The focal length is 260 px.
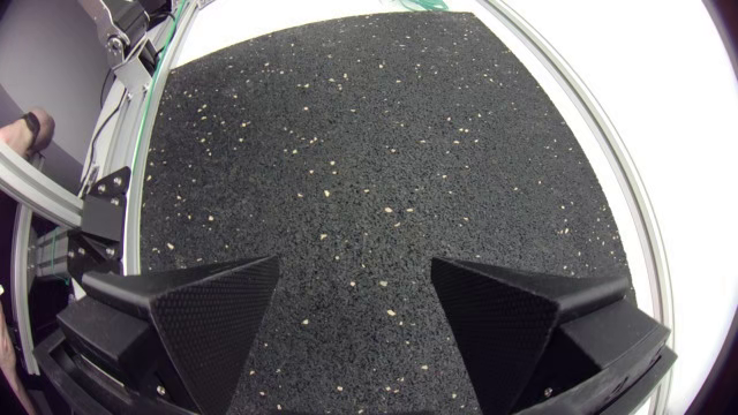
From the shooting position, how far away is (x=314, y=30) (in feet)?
1.172

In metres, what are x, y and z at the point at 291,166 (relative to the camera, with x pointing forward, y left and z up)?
(0.258, 0.068, 0.028)

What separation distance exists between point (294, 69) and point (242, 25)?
0.234 metres

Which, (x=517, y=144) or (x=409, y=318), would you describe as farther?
(x=517, y=144)

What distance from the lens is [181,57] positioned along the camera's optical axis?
378mm

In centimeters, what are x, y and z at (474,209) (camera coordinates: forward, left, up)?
(23.7, -11.3, -1.4)

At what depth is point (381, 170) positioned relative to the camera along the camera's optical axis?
25.5cm

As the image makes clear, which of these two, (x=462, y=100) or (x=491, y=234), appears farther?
(x=462, y=100)

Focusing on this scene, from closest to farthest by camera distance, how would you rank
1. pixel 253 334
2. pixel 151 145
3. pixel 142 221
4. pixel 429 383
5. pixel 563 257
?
pixel 253 334, pixel 429 383, pixel 563 257, pixel 142 221, pixel 151 145

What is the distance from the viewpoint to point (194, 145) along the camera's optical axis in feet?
0.898

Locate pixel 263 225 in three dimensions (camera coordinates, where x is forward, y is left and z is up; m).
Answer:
(0.234, 0.089, -0.029)

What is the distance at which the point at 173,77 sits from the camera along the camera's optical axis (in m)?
0.334

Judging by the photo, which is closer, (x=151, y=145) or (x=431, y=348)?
(x=431, y=348)

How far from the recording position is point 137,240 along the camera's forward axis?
0.225 metres

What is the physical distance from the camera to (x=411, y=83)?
0.995ft

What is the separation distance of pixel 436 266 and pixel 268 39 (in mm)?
418

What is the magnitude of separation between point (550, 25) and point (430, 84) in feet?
1.160

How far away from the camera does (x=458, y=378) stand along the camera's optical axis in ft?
0.574

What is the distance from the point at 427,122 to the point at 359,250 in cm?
15.9

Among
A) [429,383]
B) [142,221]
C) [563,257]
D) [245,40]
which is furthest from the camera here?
[245,40]

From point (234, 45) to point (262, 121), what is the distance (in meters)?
0.206

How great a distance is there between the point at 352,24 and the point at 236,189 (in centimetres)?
31.5

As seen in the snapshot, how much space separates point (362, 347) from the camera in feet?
0.626
